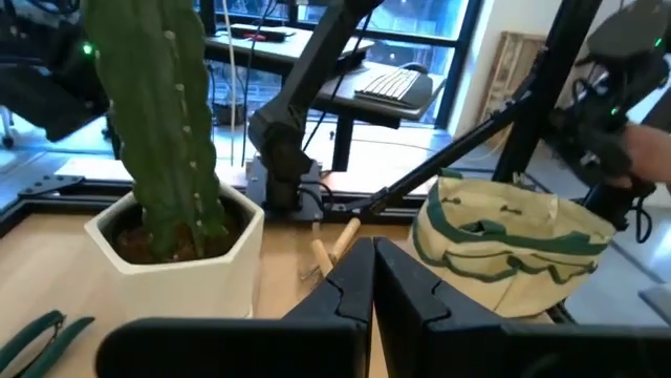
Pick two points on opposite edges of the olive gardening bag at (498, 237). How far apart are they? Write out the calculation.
Actual size ≈ 18.9 cm
Edge pixels: (427, 199), (581, 282)
Size in pixels = √((581 - 427)² + (282 - 199)²) = 175 px
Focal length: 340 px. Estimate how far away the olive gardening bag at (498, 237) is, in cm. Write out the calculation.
Distance = focal length × actual size / size in pixels = 340 × 18.9 / 175 = 36.7 cm
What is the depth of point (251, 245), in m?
0.31
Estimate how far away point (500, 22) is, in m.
2.87
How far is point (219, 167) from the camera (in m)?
0.66
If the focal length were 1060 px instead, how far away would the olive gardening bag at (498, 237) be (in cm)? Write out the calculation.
Distance = focal length × actual size / size in pixels = 1060 × 18.9 / 175 = 114.5 cm
